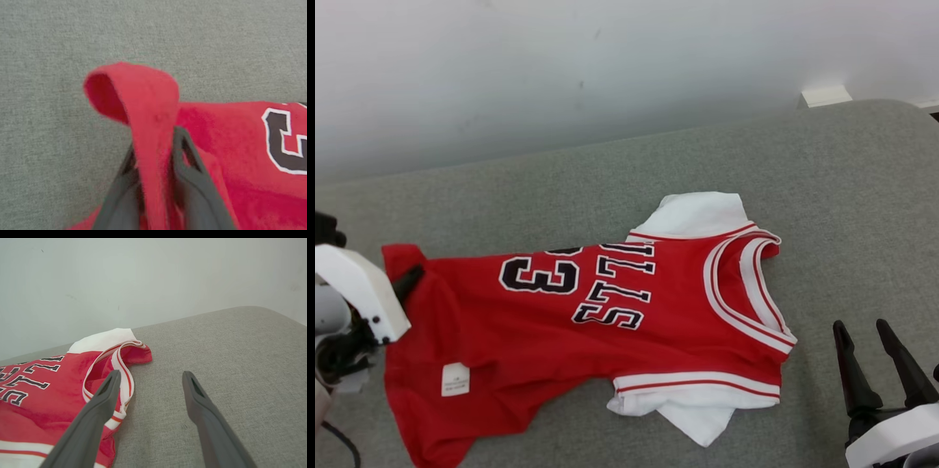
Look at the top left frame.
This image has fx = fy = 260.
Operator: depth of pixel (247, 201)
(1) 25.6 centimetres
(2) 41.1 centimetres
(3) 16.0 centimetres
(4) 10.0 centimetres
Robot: 3
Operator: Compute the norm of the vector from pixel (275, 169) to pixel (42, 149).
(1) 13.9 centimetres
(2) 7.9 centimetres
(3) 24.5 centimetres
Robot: 1
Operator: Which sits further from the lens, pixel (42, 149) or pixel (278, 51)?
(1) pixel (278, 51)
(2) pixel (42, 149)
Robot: 1
